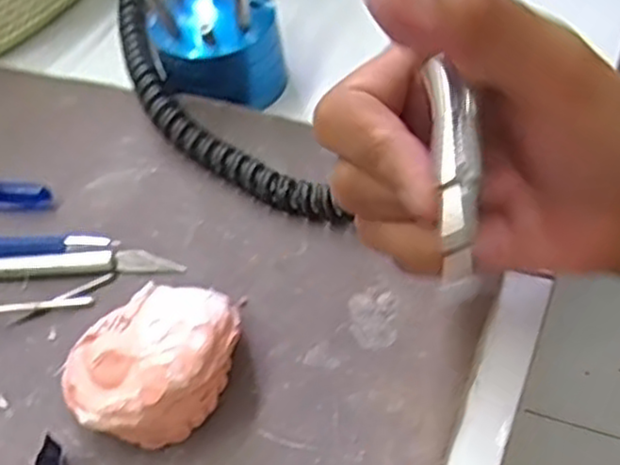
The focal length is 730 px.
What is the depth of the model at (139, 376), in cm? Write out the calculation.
Opposite edges: (62, 367), (231, 367)
Real span ≈ 5.9 cm
Span in the image = 231 - 62 = 169 px
Distance from the camera = focal length × real span / span in the image = 730 × 5.9 / 169 = 25.5 cm
